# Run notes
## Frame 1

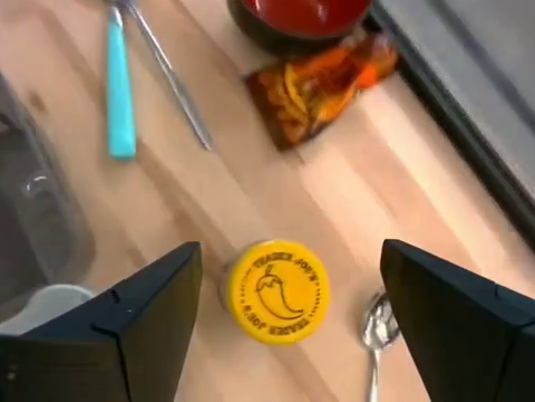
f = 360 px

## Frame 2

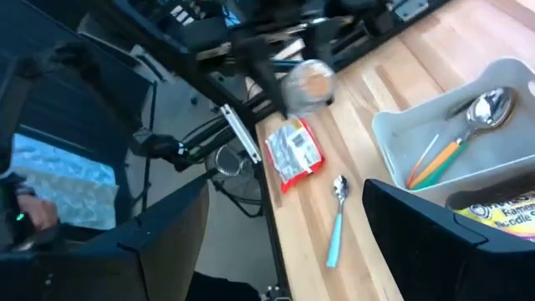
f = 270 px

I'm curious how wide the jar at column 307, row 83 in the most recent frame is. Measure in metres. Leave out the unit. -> 0.048
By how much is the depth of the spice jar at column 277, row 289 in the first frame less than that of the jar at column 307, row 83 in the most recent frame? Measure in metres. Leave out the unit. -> 0.054
